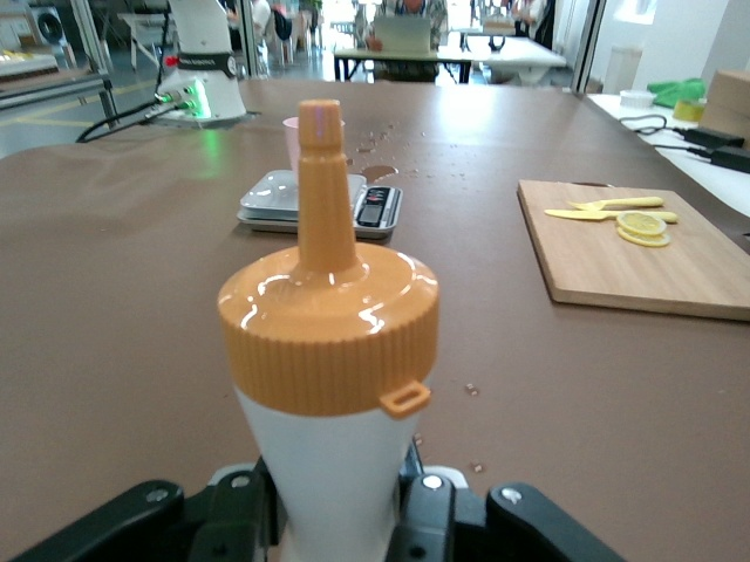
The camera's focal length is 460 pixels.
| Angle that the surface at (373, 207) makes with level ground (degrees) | 1 degree |
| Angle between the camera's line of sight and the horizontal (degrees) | 32 degrees |
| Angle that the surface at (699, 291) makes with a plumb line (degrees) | 89 degrees |
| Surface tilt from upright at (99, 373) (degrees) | 90 degrees |
